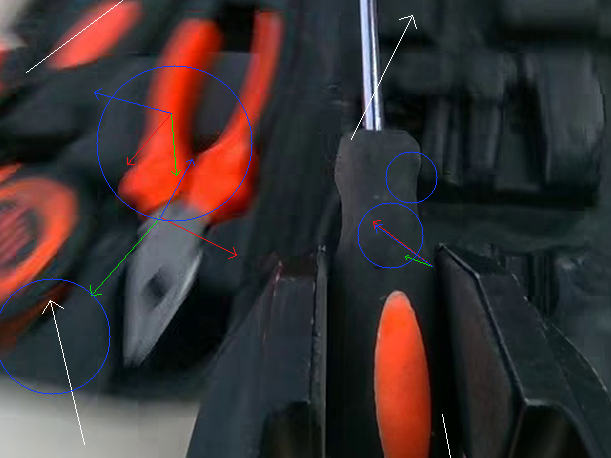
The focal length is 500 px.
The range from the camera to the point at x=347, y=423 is 7.2 cm.
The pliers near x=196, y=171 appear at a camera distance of 16.0 cm.
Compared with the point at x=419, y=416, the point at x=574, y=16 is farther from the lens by 10.4 cm.
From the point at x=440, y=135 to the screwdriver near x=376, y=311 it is 10.1 cm.
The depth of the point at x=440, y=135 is 16.3 cm.
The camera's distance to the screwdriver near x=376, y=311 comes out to 7.8 cm.
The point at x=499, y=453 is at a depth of 5.9 cm.
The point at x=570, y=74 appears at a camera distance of 15.9 cm.
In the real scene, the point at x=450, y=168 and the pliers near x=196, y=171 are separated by 8.1 cm, point to point.
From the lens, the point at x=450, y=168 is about 15.8 cm away.
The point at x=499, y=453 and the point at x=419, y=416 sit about 1.3 cm from each other.
